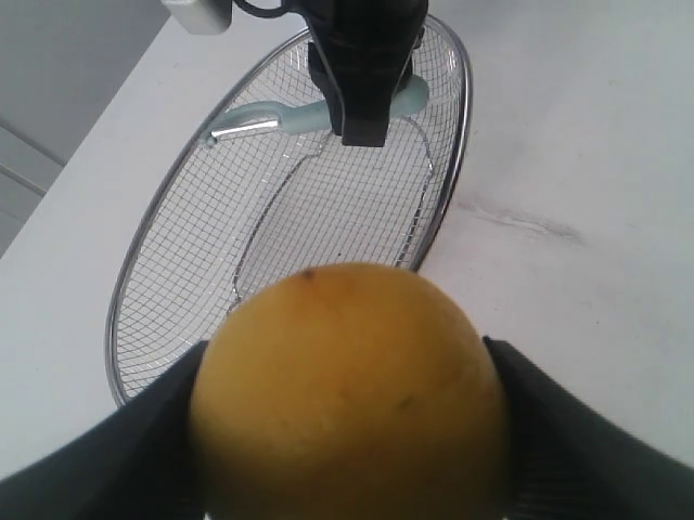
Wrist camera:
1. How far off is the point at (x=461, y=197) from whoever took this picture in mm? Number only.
347
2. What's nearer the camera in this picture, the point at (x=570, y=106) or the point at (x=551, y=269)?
point at (x=551, y=269)
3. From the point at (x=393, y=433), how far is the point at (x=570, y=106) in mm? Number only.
318
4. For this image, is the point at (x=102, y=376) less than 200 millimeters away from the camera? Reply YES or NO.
NO
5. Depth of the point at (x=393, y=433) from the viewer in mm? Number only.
79
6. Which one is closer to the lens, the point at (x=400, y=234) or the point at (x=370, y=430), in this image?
point at (x=370, y=430)
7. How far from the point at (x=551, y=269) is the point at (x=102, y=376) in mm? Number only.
334
